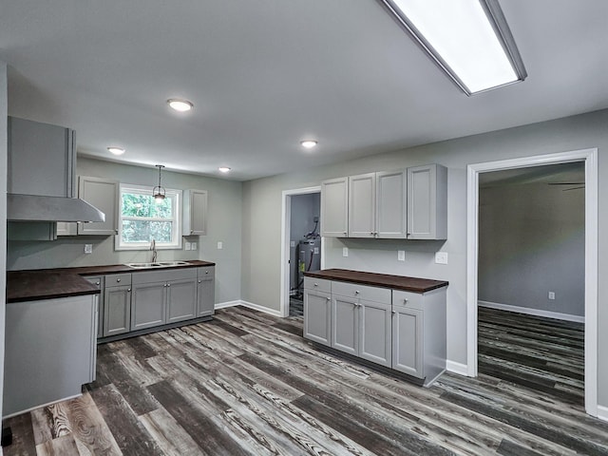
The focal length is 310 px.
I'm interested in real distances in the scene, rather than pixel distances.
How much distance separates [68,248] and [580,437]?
5.54 meters

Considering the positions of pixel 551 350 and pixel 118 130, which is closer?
pixel 118 130

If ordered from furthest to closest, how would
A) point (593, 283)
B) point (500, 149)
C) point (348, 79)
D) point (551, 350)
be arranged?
point (551, 350)
point (500, 149)
point (593, 283)
point (348, 79)

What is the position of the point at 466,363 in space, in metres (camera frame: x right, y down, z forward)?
(1.64, 1.36, 3.16)

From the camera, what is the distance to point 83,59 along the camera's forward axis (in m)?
1.85

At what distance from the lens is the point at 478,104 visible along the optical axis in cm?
241

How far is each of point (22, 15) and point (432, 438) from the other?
3.36 meters

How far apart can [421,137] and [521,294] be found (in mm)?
4228

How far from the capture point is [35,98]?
7.88 ft

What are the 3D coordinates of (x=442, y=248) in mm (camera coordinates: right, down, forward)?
(1471, 217, 3340)

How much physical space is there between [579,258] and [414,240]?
363cm

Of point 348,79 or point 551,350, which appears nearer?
point 348,79

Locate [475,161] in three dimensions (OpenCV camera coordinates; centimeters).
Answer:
(171, -66, 313)

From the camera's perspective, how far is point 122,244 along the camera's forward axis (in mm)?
4676

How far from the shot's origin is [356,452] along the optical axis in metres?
2.00

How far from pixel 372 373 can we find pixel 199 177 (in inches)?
164

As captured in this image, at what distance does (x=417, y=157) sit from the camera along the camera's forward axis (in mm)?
3570

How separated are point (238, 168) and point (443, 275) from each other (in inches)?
127

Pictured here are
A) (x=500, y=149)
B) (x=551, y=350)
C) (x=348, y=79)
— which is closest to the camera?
(x=348, y=79)

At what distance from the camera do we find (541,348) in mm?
3900

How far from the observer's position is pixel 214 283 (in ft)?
16.7

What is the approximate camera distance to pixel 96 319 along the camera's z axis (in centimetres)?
278

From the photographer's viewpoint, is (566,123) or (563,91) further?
(566,123)
